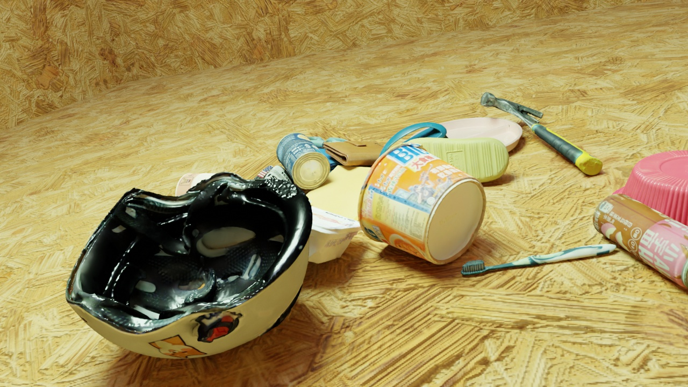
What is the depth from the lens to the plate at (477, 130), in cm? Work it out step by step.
Edge pixels: (440, 122), (519, 139)
Real size across the line of sight ≈ 16.6 cm
Size in the image = √((519 − 440)² + (139 − 122)²) = 81 px
Focal length ≈ 490 px
Distance from the camera = focal length × real size / size in the image = 490 × 16.6 / 81 = 100.4 cm
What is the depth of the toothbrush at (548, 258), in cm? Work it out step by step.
Edge pixels: (461, 269), (615, 246)
Real size across the line of sight ≈ 19.3 cm
Size in the image = √((615 − 461)² + (269 − 246)²) = 156 px
Distance from the camera = focal length × real size / size in the image = 490 × 19.3 / 156 = 60.6 cm
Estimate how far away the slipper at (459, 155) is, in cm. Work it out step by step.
Edge pixels: (416, 138), (492, 180)
Real size across the line of sight ≈ 15.4 cm
Size in the image = √((492 − 416)² + (180 − 138)²) = 87 px
Distance from the camera = focal length × real size / size in the image = 490 × 15.4 / 87 = 86.7 cm
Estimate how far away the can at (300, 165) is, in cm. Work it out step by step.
Edge pixels: (282, 138), (322, 184)
Real size across the line of sight ≈ 11.5 cm
Size in the image = √((322 − 282)² + (184 − 138)²) = 61 px
Distance from the camera = focal length × real size / size in the image = 490 × 11.5 / 61 = 92.4 cm
